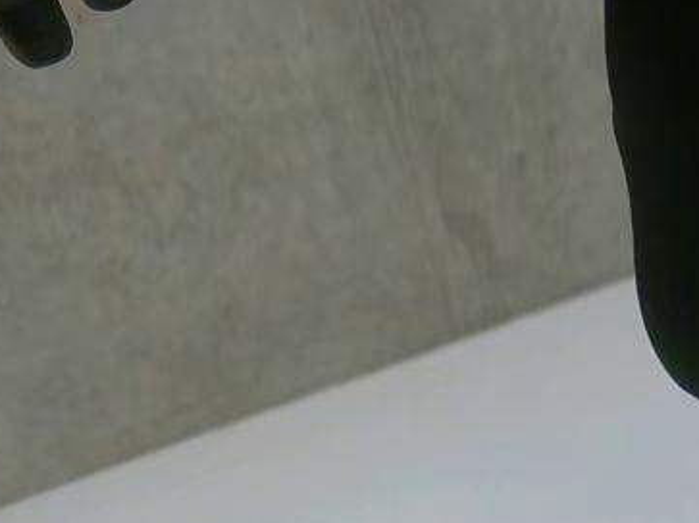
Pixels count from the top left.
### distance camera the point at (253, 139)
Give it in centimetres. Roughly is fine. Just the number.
65

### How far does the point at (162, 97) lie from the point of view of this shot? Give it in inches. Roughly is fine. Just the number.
25

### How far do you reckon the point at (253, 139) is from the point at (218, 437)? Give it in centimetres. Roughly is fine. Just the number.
27

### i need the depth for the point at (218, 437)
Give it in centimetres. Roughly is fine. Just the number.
68

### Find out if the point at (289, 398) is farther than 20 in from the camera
Yes.

